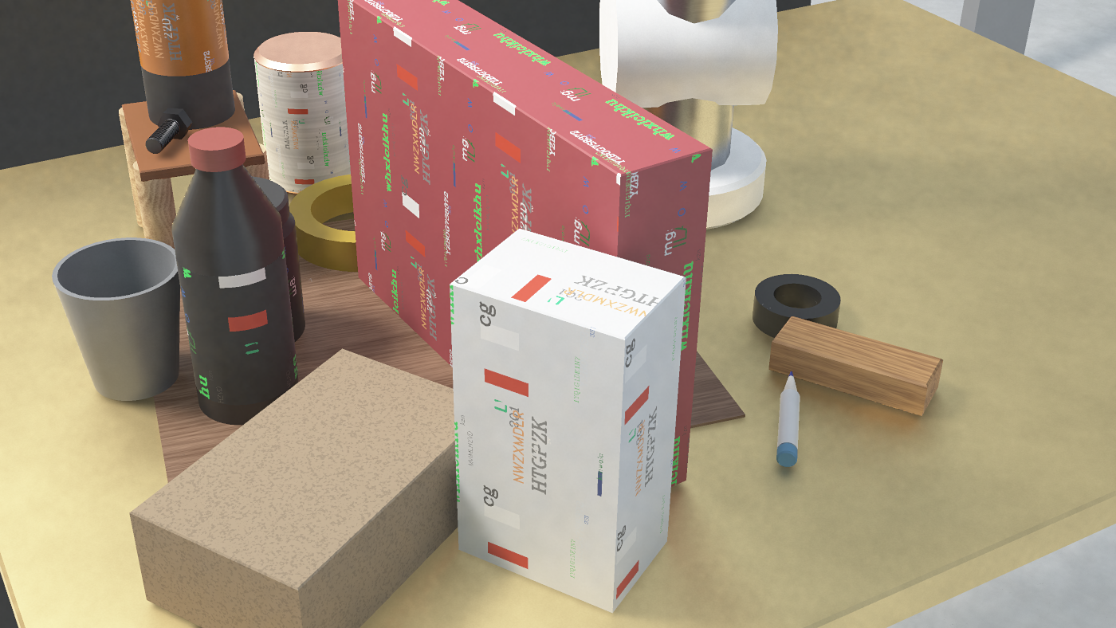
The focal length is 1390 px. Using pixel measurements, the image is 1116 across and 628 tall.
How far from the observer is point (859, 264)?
3.306 ft

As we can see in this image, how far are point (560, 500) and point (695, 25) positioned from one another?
1.405 ft

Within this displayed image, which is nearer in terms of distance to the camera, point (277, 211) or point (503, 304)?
point (503, 304)

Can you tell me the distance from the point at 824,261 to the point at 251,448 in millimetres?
471

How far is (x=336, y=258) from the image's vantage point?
983 millimetres

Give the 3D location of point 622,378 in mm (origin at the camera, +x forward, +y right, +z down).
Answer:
(629, 29, 29)

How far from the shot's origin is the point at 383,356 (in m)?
0.90

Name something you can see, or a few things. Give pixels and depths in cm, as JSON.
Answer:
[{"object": "cup", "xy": [124, 326], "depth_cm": 81.5}, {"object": "bolt", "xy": [168, 129], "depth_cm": 93.6}]

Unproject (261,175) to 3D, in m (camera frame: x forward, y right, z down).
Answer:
(0.947, -0.202, -0.094)

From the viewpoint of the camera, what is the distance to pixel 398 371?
0.78 m

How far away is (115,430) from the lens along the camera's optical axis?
2.725 ft

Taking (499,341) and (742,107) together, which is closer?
(499,341)

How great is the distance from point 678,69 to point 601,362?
415 mm

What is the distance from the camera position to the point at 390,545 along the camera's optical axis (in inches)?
27.41

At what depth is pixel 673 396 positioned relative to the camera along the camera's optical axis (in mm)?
695

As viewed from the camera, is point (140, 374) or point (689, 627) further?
point (140, 374)

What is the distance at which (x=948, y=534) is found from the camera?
76.1cm

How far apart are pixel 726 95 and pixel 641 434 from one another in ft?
1.37
